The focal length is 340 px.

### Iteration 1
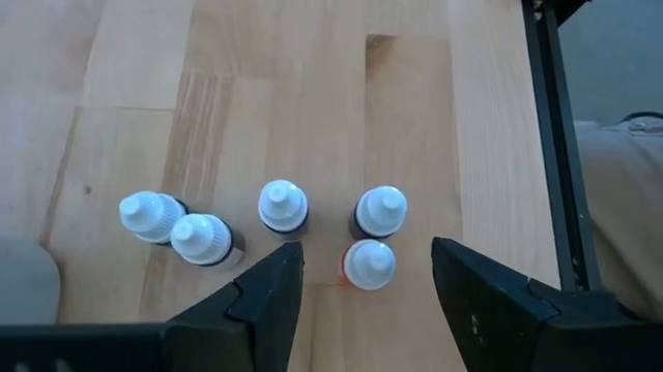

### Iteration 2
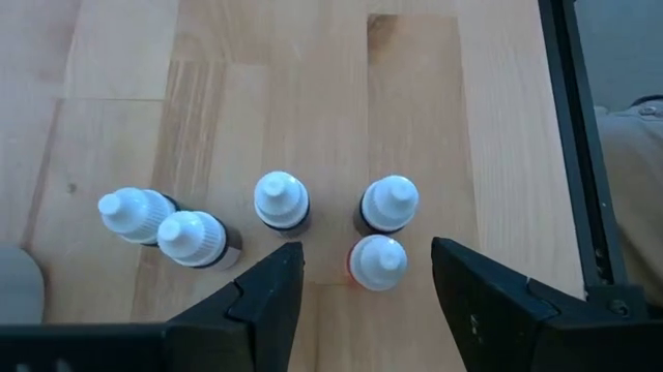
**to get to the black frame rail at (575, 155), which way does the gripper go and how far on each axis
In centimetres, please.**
Right: 10.2 cm / up: 1.8 cm / forward: 5.5 cm.

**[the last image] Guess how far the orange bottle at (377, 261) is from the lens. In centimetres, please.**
9.7 cm.

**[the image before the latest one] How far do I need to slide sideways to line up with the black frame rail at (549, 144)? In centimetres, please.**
Right: 10.0 cm.

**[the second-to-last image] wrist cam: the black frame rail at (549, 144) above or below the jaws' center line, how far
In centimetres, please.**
Up: 1.9 cm.

